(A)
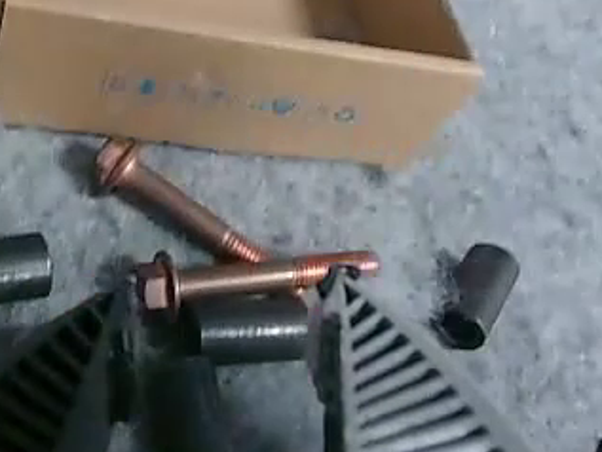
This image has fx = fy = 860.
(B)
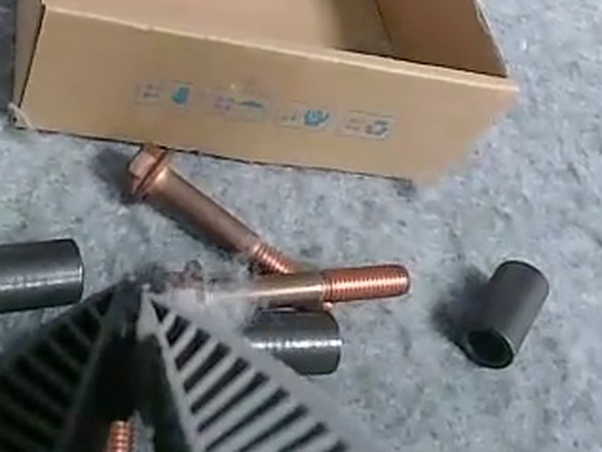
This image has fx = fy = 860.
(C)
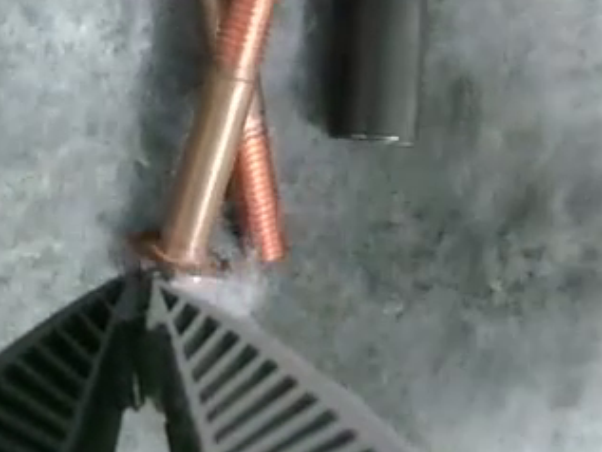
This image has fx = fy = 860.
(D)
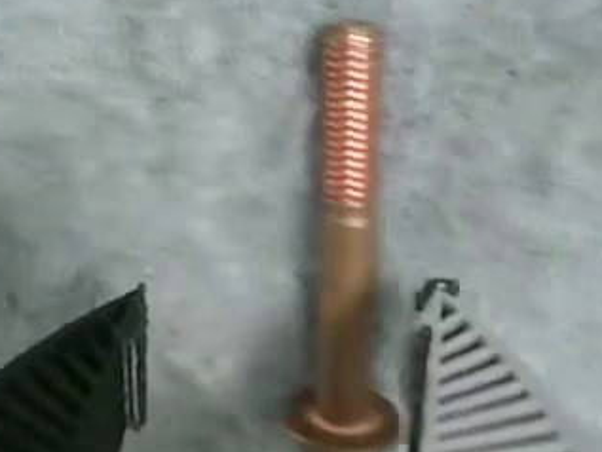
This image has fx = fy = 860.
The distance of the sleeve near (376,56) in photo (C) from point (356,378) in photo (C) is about 67 mm.
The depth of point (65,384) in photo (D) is 106 mm.
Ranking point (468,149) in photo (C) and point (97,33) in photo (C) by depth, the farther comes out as point (468,149) in photo (C).
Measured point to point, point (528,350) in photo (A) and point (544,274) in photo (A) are 35 mm apart.
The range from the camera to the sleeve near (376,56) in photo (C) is 166 mm.
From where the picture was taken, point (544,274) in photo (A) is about 312 mm away.
